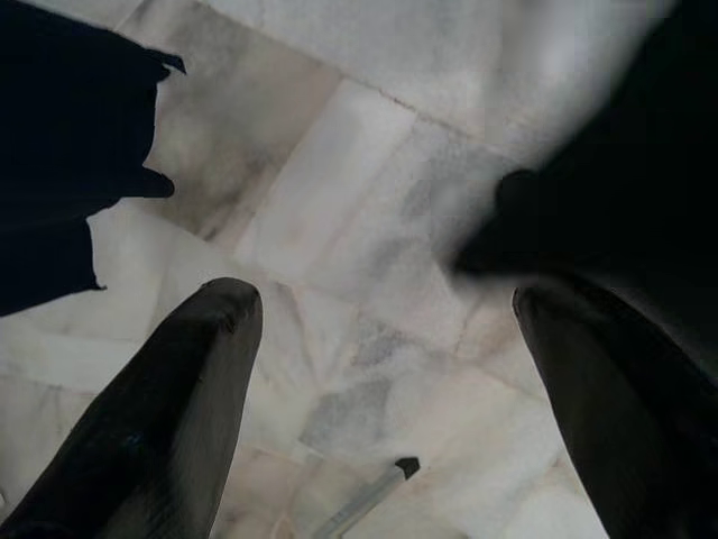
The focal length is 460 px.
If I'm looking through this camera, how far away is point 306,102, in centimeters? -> Roughly 62.0 cm.
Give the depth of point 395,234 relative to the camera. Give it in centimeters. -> Roughly 63.5 cm.
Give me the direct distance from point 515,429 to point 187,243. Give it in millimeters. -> Roughly 569 mm.
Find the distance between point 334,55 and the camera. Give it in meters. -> Roughly 0.599 m.
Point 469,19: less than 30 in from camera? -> Yes.
